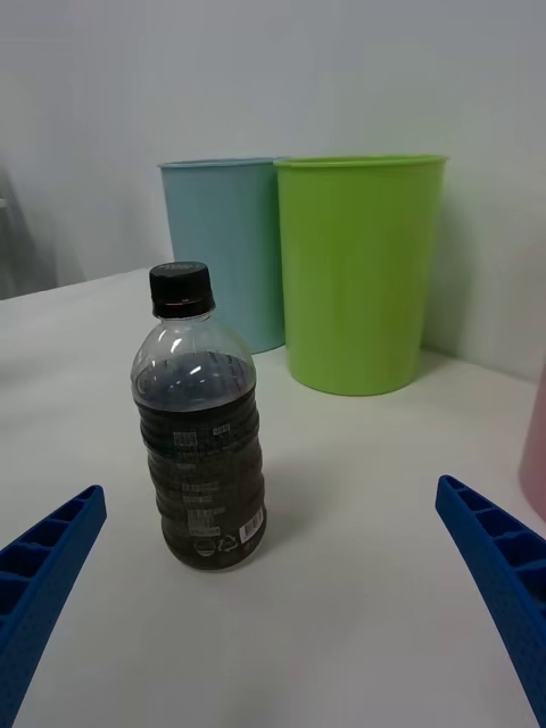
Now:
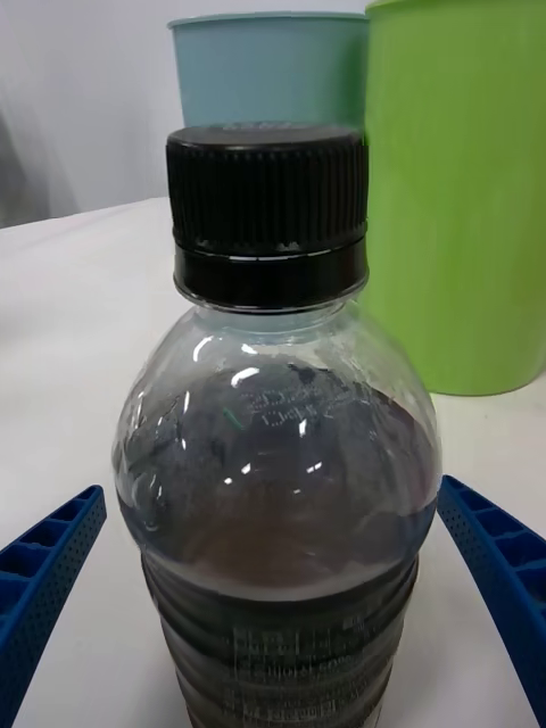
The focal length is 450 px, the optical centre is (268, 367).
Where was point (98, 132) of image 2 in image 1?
[102, 216]
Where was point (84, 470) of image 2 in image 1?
[106, 446]
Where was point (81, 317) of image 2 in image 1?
[96, 358]
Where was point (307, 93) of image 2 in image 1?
[246, 206]
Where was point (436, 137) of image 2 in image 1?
[315, 235]
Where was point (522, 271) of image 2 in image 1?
[379, 311]
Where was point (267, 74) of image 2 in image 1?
[220, 196]
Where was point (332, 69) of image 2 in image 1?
[261, 192]
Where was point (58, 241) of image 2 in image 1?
[73, 305]
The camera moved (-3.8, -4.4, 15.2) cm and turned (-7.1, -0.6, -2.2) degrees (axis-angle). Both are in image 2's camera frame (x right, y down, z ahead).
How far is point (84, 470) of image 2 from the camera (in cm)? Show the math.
Same point in image 1: (106, 446)
Lens distortion: small
With the camera's turn undone = (106, 446) rotated by (7.1, 0.6, 2.2) degrees = (112, 383)
Disparity in y = 383 - 470 = -87 px
Pixels from centre = 383 - 367 = 16 px
Depth = (focal length * move down - pixels from centre * move ahead) / disparity = (450 * (-4.4) - 16 * 15.2) / (-87) = (-1980 - 243.2) / (-87) = -2223.2 / (-87) = 25.6 cm
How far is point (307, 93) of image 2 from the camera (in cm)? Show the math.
Same point in image 1: (246, 206)
Lens distortion: small
With the camera's turn undone = (246, 206) rotated by (7.1, 0.6, 2.2) degrees = (257, 139)
Disparity in x = 257 - 307 = -50 px
Pixels from centre = 257 - 268 = -11 px
Depth = (focal length * move right - pixels from centre * move ahead) / disparity = (450 * (-3.8) - (-11) * 15.2) / (-50) = (-1710 - (-167.2)) / (-50) = -1542.8 / (-50) = 30.9 cm
